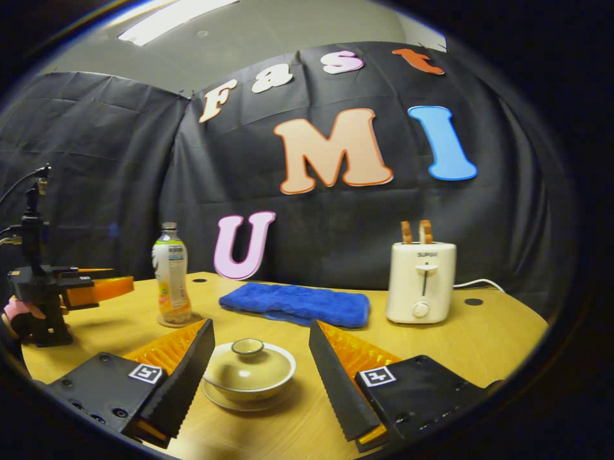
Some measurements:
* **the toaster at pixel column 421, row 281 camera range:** 31.5 centimeters
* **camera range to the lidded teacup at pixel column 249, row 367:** 12.7 centimeters
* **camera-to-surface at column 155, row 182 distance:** 83.5 centimeters
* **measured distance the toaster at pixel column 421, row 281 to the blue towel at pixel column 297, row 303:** 24.6 centimeters
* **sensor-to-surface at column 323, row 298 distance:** 42.0 centimeters
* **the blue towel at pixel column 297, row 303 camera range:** 39.0 centimeters
